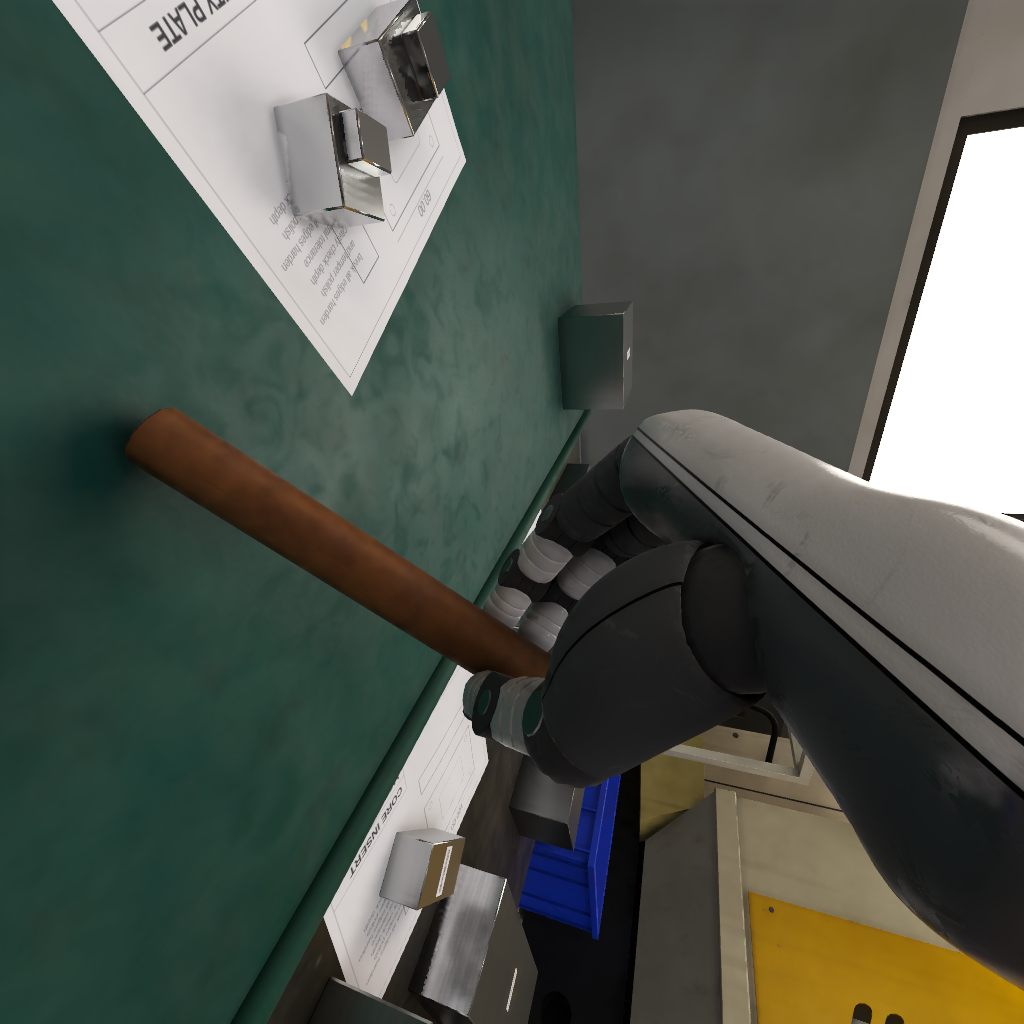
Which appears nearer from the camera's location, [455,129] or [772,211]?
[455,129]

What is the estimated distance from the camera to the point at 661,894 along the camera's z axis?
144.8 cm

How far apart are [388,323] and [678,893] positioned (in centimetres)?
175.0

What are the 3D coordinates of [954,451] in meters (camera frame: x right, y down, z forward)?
(1.583, -0.216, 1.723)

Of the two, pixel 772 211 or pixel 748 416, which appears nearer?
pixel 772 211

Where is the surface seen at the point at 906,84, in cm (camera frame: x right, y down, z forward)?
(103.8, -112.5, 126.7)

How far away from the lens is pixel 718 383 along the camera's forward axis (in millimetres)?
1776

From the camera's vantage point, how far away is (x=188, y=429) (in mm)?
190

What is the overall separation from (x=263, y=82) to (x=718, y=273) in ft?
5.538

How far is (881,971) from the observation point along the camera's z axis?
1.177 meters

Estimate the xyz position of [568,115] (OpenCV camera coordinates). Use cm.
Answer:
(9.4, -65.7, 79.8)

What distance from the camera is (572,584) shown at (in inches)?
9.46

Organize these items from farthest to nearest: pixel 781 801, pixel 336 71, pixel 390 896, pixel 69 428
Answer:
pixel 781 801, pixel 390 896, pixel 336 71, pixel 69 428

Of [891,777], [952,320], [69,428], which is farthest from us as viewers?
[952,320]

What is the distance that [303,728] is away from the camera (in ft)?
0.990

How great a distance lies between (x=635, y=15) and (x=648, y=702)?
194.1 cm

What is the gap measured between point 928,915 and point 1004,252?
2.123m

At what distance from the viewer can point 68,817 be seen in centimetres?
18.4

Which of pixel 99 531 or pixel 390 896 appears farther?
pixel 390 896

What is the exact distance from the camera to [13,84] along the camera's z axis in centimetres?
15.7

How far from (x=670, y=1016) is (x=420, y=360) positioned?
167.5 cm

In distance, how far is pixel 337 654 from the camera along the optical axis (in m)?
0.328

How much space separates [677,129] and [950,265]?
0.936 m
